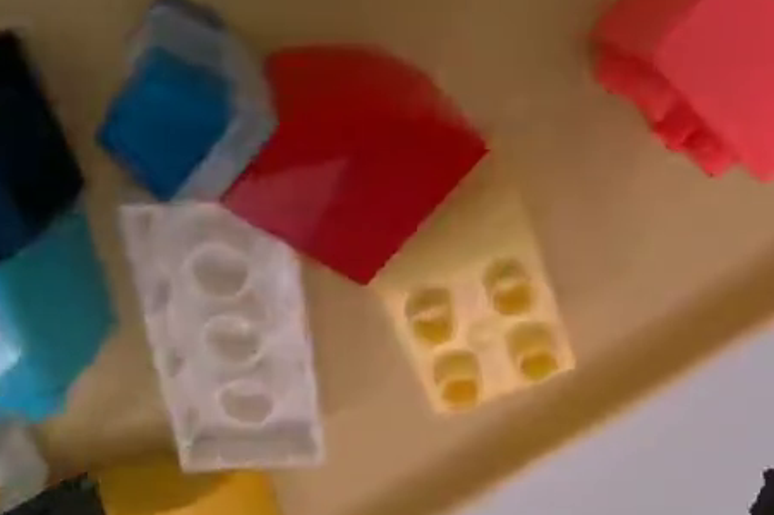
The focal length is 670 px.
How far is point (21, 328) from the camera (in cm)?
11.7
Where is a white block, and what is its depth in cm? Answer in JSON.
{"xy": [223, 345], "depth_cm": 14.4}
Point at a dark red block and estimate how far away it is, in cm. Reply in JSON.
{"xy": [357, 165], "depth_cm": 10.8}
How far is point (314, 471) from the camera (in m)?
0.177
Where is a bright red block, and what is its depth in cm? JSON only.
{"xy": [742, 60], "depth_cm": 10.8}
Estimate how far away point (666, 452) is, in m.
0.187
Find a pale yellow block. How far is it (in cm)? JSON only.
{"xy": [476, 320], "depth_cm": 14.0}
